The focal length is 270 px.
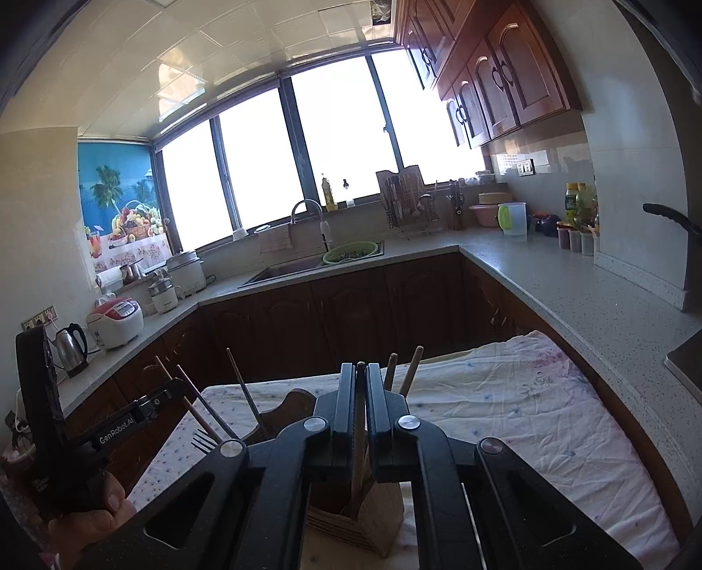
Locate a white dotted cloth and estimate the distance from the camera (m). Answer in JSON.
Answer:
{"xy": [505, 417], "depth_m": 0.318}

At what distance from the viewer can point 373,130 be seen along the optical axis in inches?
63.91

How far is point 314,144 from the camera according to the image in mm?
1689

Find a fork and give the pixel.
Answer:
(204, 439)

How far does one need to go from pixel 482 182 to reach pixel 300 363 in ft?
5.207

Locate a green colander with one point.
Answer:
[351, 252]

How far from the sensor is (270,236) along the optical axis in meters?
1.747

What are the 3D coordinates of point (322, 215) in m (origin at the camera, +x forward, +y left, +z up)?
(1.579, 0.210, 0.524)

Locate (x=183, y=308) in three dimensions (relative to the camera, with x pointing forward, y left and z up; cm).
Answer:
(131.3, 98.5, -4.3)

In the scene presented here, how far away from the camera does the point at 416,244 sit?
4.301 ft

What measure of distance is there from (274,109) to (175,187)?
1102 mm

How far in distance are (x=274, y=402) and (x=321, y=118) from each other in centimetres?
189.5

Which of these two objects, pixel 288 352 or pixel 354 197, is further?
pixel 354 197

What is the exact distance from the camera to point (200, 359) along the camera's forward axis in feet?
4.278

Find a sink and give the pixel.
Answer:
(285, 272)

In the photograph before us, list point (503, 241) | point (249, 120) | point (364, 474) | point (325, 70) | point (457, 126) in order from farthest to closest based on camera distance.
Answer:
point (249, 120) > point (325, 70) > point (457, 126) > point (503, 241) > point (364, 474)

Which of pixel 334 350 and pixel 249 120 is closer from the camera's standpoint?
pixel 334 350

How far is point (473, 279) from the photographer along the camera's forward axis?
1007 millimetres

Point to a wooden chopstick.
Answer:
[361, 421]

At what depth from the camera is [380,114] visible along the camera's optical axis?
5.155ft

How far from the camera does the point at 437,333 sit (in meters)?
1.294

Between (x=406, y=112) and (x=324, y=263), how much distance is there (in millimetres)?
1261
